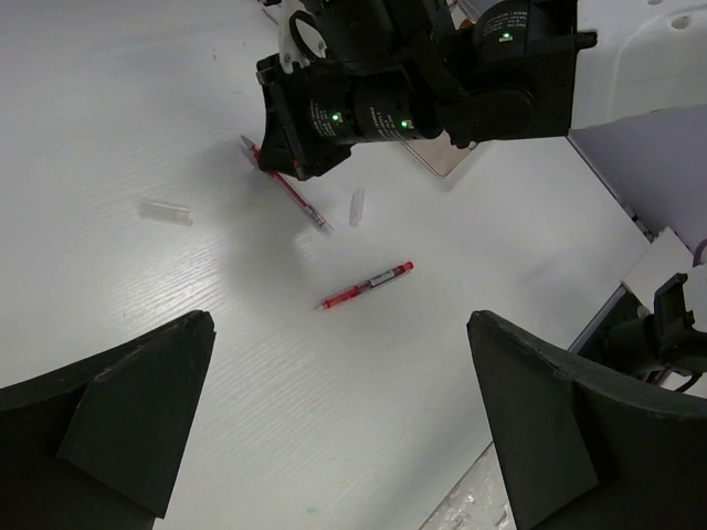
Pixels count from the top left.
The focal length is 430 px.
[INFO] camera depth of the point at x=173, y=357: 4.7 inches
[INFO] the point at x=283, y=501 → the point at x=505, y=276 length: 13.5 inches
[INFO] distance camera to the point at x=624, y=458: 2.6 inches
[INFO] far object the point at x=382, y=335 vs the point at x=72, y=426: the point at x=382, y=335
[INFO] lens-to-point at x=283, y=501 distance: 13.0 inches
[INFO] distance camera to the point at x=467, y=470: 15.8 inches
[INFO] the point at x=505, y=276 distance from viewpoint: 20.2 inches
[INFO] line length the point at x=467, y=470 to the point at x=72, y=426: 15.4 inches
